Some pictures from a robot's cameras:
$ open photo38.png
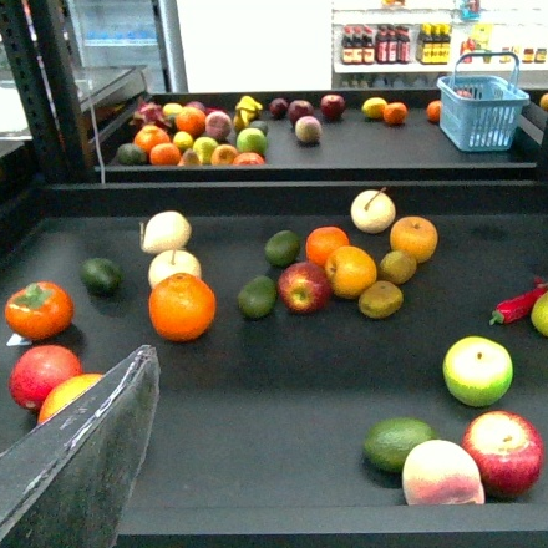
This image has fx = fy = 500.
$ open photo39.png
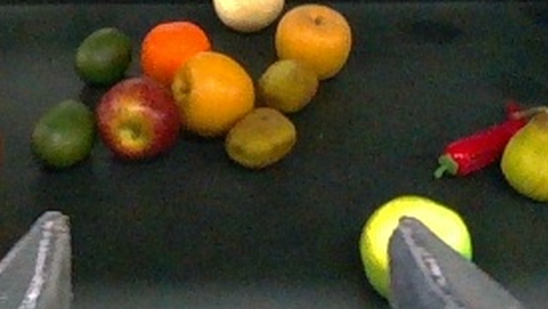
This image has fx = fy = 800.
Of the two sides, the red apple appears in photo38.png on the right.
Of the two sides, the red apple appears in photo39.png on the left.
